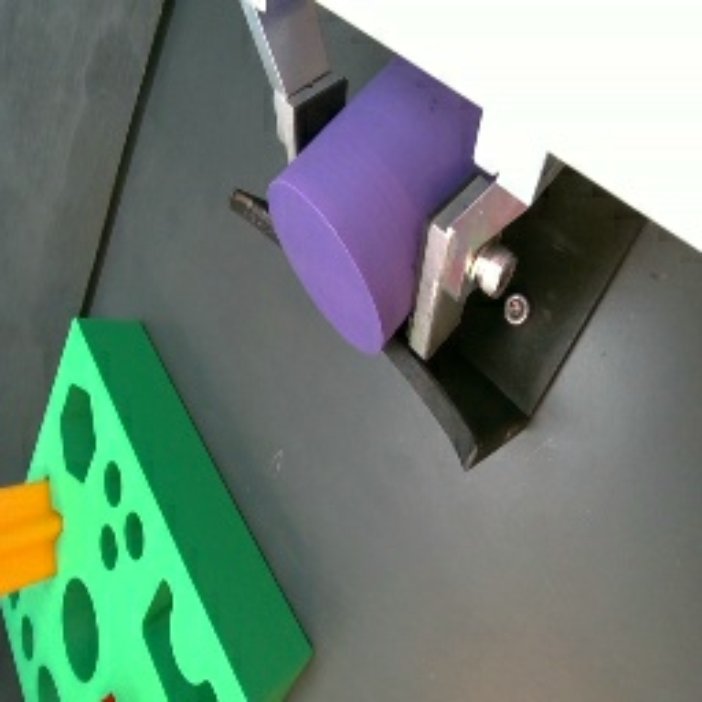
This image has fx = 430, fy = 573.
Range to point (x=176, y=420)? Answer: Roughly 29.3 cm.
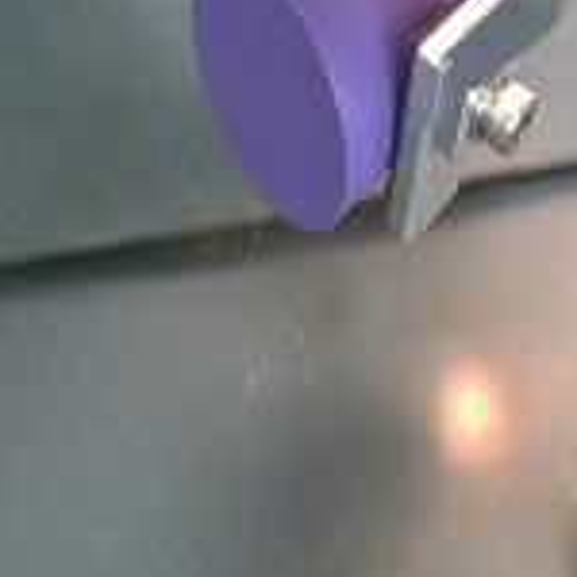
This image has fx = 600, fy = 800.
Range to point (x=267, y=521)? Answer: Roughly 20.3 cm.
